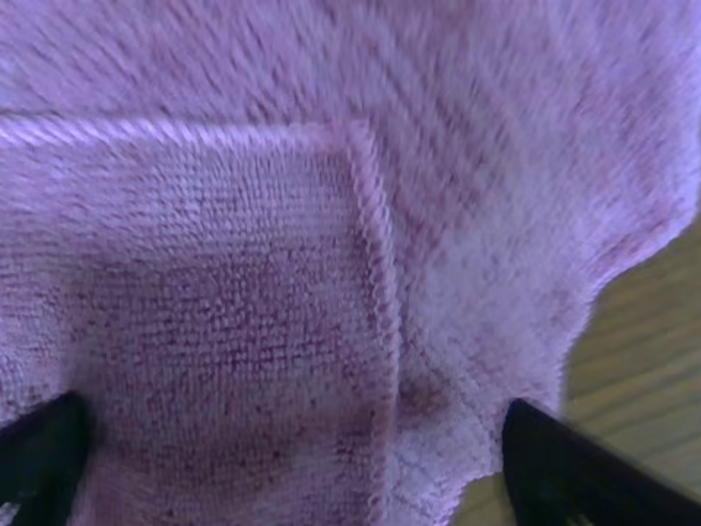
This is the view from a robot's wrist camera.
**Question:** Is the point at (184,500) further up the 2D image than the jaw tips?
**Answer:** No.

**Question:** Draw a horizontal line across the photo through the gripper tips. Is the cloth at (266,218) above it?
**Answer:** Yes.

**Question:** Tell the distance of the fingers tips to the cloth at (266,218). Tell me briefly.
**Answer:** Measured from the fingertips, the cloth at (266,218) is 1.8 in away.

